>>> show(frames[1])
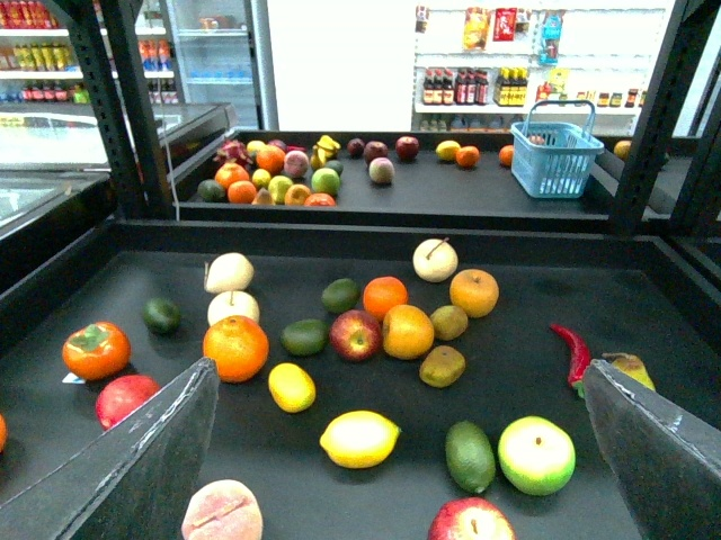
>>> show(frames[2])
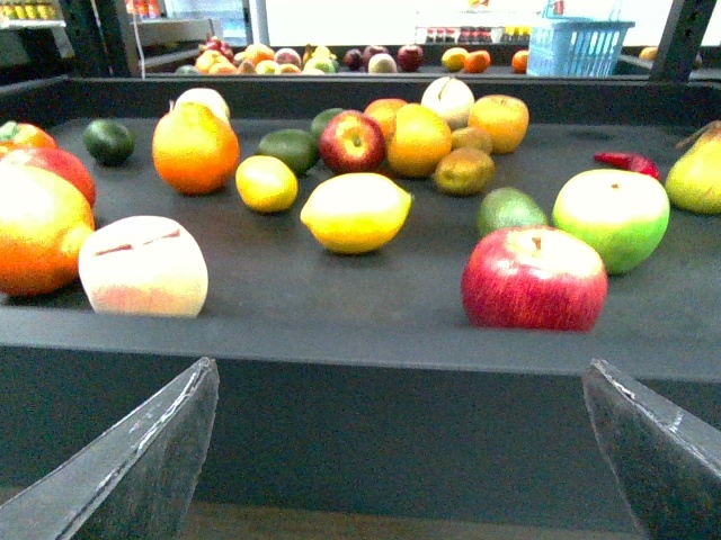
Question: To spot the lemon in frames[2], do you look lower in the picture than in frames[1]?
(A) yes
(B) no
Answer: B

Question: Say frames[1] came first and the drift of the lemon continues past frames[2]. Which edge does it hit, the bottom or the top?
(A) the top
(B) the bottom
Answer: A

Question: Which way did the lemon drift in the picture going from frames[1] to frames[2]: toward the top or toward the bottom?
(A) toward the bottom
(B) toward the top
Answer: B

